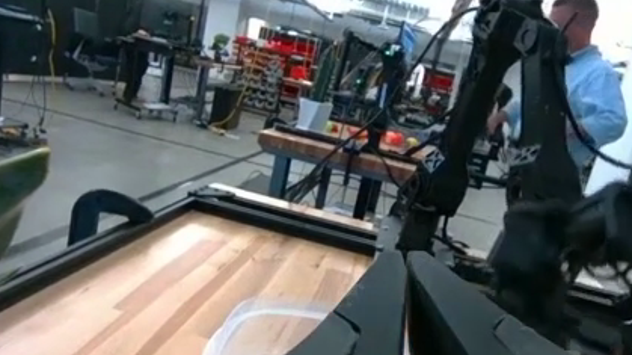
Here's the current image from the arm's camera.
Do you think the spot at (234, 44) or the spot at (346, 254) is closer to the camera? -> spot at (346, 254)
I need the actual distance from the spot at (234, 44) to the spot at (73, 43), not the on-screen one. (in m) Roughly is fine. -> 1.5
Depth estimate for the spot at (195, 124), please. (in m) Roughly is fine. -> 5.4
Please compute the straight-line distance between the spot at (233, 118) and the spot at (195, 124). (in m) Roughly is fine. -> 0.5
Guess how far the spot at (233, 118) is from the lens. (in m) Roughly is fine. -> 5.2
